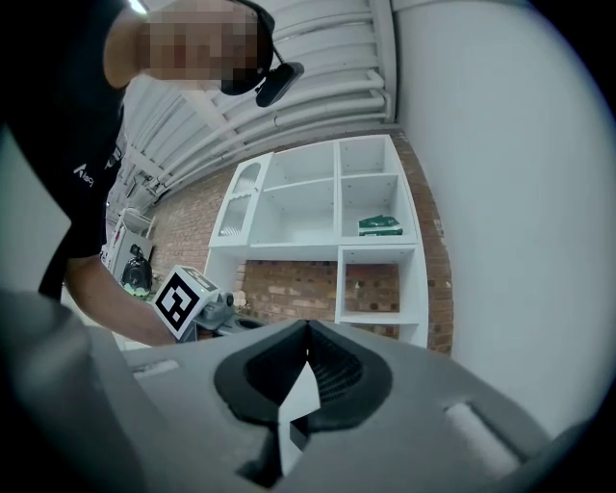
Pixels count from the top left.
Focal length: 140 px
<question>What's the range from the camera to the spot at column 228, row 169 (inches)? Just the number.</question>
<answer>66.1</answer>
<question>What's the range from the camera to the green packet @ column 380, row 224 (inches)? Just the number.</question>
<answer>20.5</answer>
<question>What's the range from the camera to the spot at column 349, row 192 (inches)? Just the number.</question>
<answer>28.2</answer>
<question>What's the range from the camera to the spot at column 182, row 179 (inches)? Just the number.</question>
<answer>73.2</answer>
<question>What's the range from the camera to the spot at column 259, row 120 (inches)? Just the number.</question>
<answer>50.5</answer>
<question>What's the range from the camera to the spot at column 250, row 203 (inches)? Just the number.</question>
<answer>29.0</answer>
